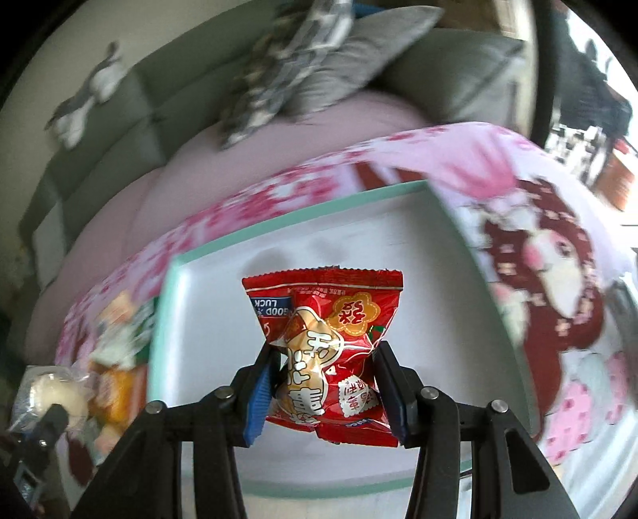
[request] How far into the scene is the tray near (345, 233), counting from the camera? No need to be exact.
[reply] 24 cm
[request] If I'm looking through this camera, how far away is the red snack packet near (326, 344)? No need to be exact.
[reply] 9 cm
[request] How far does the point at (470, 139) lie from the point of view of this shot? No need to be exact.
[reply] 27 cm
